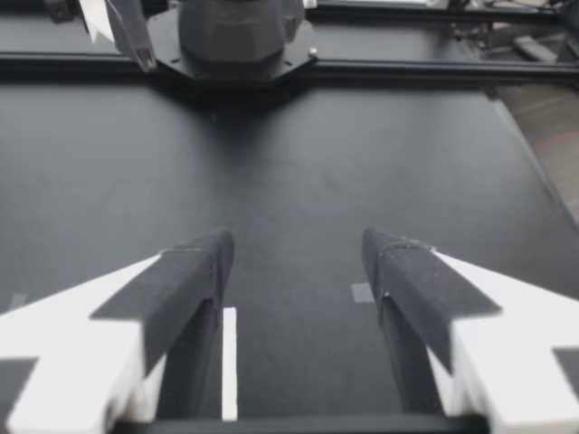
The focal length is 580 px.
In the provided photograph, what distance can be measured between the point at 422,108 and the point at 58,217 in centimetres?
39.4

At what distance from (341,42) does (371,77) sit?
0.093 meters

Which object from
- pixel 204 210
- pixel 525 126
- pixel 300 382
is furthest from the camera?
pixel 525 126

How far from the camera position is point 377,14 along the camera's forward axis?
2.643 feet

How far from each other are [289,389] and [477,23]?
642 millimetres

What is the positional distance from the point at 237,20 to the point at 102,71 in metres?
0.170

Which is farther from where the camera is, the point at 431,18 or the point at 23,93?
the point at 431,18

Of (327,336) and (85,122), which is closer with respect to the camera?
(327,336)

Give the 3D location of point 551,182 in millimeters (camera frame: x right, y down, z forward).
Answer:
(237, -31, 560)

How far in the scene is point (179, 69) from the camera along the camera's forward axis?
627 millimetres

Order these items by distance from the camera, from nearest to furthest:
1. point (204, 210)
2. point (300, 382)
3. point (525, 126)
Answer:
point (300, 382), point (204, 210), point (525, 126)

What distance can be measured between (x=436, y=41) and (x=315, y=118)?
25.9cm

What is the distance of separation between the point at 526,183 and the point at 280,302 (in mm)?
283

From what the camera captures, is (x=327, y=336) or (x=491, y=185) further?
(x=491, y=185)

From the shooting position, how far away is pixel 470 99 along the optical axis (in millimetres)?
669

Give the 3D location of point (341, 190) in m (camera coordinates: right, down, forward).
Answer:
(0.032, -0.022, 0.536)

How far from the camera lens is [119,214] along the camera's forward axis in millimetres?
493

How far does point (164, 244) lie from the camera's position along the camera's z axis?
471 millimetres

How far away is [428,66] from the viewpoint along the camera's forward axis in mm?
686

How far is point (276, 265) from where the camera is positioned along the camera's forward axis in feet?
1.522

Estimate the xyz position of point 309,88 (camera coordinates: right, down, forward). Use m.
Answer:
(0.003, -0.144, 0.659)

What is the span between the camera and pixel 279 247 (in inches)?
18.82

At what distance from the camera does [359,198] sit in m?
0.530
